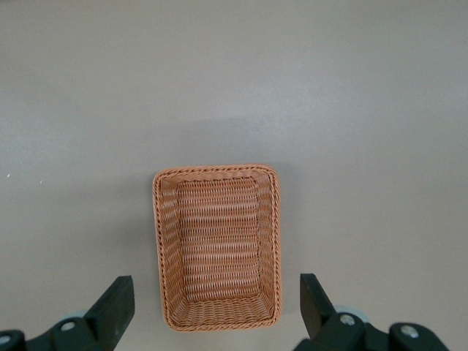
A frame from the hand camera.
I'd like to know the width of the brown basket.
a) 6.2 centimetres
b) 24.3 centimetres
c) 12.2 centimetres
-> b) 24.3 centimetres
